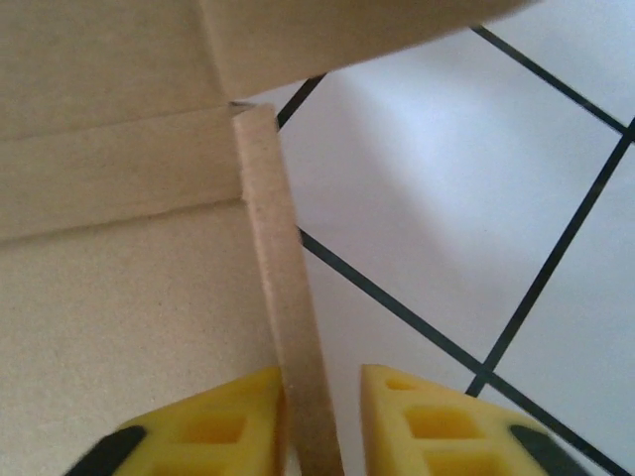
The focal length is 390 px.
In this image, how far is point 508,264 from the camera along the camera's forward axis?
0.127 meters

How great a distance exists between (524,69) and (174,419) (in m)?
0.154

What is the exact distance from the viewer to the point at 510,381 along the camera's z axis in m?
0.121

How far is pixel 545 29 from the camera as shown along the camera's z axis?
0.143 meters

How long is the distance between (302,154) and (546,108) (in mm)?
88

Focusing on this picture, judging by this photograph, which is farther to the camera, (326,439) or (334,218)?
(334,218)

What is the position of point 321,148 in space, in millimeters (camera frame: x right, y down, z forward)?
(2, -31, 129)

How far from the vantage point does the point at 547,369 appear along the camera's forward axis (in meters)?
0.122

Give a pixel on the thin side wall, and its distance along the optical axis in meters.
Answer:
(270, 239), 0.071 meters

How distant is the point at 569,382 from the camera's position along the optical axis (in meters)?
0.122

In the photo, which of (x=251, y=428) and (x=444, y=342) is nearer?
(x=251, y=428)

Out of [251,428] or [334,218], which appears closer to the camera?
[251,428]

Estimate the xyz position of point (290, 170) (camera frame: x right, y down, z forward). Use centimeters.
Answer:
(-0.9, -2.3, 12.7)

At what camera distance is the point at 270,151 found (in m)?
0.073

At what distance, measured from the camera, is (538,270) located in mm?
127

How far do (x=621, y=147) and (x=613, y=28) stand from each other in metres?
0.047

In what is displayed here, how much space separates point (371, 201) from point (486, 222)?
0.127 ft

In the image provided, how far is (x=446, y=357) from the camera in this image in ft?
0.395
